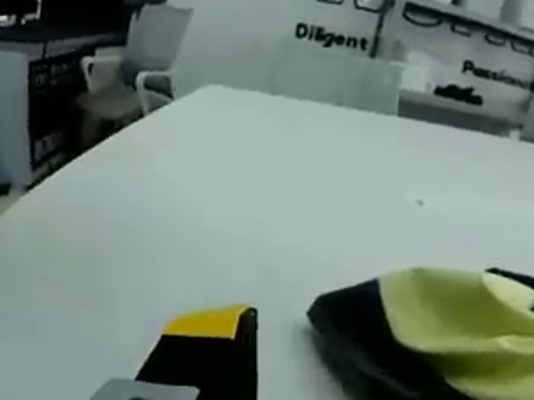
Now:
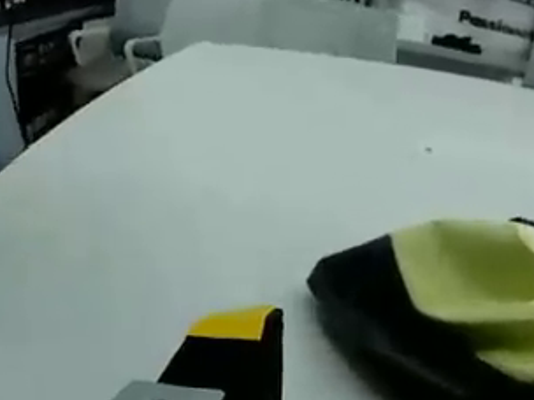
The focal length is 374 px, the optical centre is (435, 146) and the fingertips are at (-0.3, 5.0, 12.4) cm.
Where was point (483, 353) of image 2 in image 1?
[452, 378]
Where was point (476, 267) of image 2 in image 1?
[449, 307]
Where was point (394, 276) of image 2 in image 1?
[379, 313]
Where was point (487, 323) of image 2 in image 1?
[455, 353]
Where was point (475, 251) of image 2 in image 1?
[449, 294]
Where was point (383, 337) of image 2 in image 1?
[372, 365]
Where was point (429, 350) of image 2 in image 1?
[408, 375]
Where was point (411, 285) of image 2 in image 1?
[394, 320]
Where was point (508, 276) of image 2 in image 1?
[474, 316]
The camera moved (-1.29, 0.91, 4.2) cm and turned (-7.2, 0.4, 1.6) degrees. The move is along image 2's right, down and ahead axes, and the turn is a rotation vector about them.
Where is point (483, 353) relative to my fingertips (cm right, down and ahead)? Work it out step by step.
In image 1: (452, 378)
Lens distortion: too large to triangulate
Depth by eye: about 17.6 cm
Right of the camera: about 2.6 cm
Down from the camera: about 11.0 cm
Offset = (right, down, depth) - fingertips = (2.6, 11.0, 17.6) - (-0.3, 5.0, 12.4) = (2.9, 6.0, 5.2) cm
Would closing now pinch that exact spot? no
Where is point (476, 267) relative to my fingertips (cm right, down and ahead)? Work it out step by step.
In image 1: (449, 307)
Lens distortion: significant, but it mostly cancels in the depth
Corrected for the turn = (449, 307) rotated by (7.2, -0.4, -1.6) degrees = (449, 253)
Disparity in x = 449 - 476 = -27 px
Pixels from centre = 449 - 435 = 14 px
Depth = (focal length * move right - pixels from centre * move ahead) / disparity = (374 * (-1.29) - 14 * 4.2) / (-27) = (-482.46 - 58.8) / (-27) = -541.26 / (-27) = 20.0 cm
Right of the camera: about 2.3 cm
Down from the camera: about 6.8 cm
Offset = (right, down, depth) - fingertips = (2.3, 6.8, 20.0) - (-0.3, 5.0, 12.4) = (2.6, 1.8, 7.6) cm
Would closing now pinch that exact spot? no
